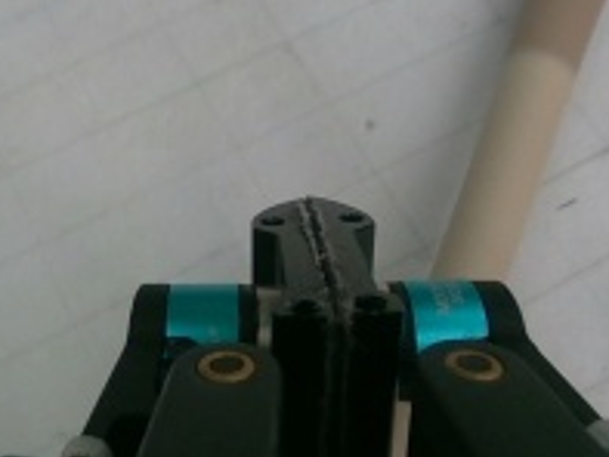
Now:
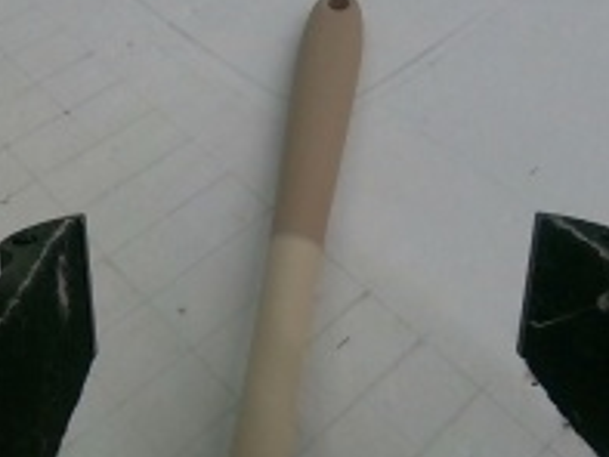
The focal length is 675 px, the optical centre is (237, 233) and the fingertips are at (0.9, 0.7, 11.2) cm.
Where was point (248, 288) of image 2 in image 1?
[460, 112]
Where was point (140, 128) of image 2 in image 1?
out of view
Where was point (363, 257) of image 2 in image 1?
out of view
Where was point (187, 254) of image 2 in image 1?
[387, 56]
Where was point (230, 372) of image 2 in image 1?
[422, 209]
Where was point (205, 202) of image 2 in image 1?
out of view
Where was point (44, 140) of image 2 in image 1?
out of view
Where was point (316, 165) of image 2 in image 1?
out of view
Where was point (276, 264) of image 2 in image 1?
[515, 82]
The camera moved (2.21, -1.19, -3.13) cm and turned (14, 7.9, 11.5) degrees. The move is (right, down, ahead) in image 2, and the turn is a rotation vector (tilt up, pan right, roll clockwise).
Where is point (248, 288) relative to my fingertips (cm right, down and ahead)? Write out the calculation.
In image 1: (460, 112)
Lens distortion: small
Without the rotation = (460, 112) rotated by (-14, -7.9, -11.5) degrees = (347, 248)
Disparity in x = 347 - 248 = 99 px
Pixels from centre = 347 - 237 = 110 px
Depth = (focal length · move right - pixels from centre · move ahead) / disparity = (675 · 2.21 - 110 · (-3.13)) / 99 = (1491.75 - (-344.3)) / 99 = 1836.05 / 99 = 18.5 cm
Right of the camera = (x - centre x) · depth / focal length = (248 - 237) · 18.5 / 675 = 0.3 cm
Down from the camera = (y - centre y) · depth / focal length = (288 - 233) · 18.5 / 675 = 1.5 cm
From the fingertips = (right, down, depth) - fingertips = (0.3, 1.5, 18.5) - (0.9, 0.7, 11.2) = (-0.6, 0.8, 7.3) cm
Would the fingertips close on that exact spot? no
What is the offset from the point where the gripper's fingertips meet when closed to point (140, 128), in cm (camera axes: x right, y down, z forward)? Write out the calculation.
In image 1: out of view, so can't triangulate
Depth by eye ≈ 22.5 cm
Right of the camera = (x - centre x) · depth / focal length = (140 - 237) · 22.5 / 675 = -3.2 cm
Down from the camera = (y - centre y) · depth / focal length = (128 - 233) · 22.5 / 675 = -3.5 cm
From the fingertips = (right, down, depth) - fingertips = (-3.2, -3.5, 22.5) - (0.9, 0.7, 11.2) = (-4.1, -4.2, 11.3) cm
Would the fingertips close on that exact spot? no
